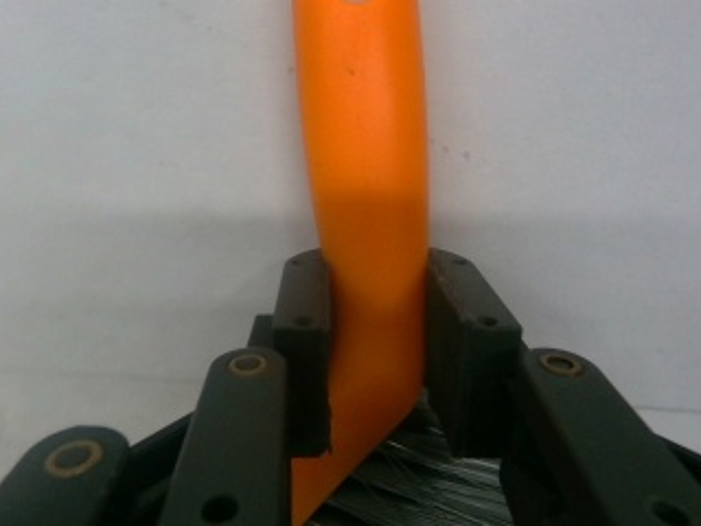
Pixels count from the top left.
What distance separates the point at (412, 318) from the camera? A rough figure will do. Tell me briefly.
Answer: Roughly 3 in.
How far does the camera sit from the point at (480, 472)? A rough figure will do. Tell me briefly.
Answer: Estimated at 4 in.
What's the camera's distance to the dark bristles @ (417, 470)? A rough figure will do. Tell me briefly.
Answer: Around 4 in.
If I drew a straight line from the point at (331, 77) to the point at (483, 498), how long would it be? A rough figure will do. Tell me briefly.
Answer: roughly 3 in
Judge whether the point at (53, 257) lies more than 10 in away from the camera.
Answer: no
